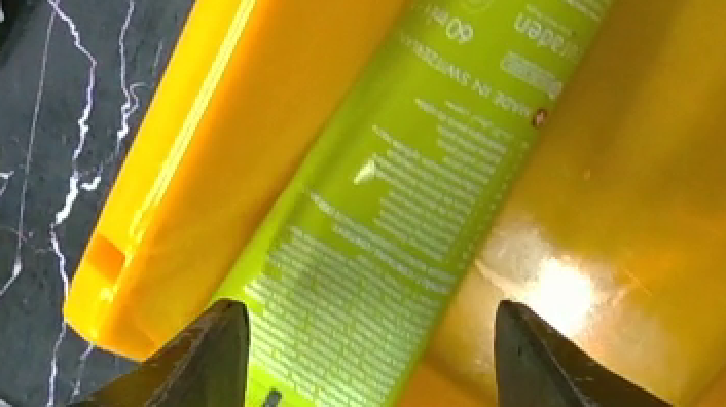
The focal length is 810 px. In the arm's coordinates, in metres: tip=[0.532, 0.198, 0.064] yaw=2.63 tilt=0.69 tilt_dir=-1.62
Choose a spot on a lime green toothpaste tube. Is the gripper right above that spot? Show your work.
Lime green toothpaste tube: at (346, 276)
Where the gripper would land: (387, 310)
Offset right in the picture ≈ -0.008 m
Offset up in the picture ≈ 0.007 m
Picture right, in the arm's axes = (cos(yaw), sin(yaw)) = (cos(2.63), sin(2.63)) = (-0.872, 0.490)
Picture up, in the arm's axes = (-sin(yaw), cos(yaw)) = (-0.490, -0.872)
Move = offset right × picture right + offset up × picture up = -0.008 × (-0.872, 0.490) + 0.007 × (-0.490, -0.872) = (0.004, -0.010) m
New position = tip + move = (0.532, 0.198) + (0.004, -0.010) = (0.536, 0.188) m
Length of the move = √(0.004² + (-0.010)²) = 0.011 m
Lined up (within 0.02 m)? 0.011 < 0.02, so yes
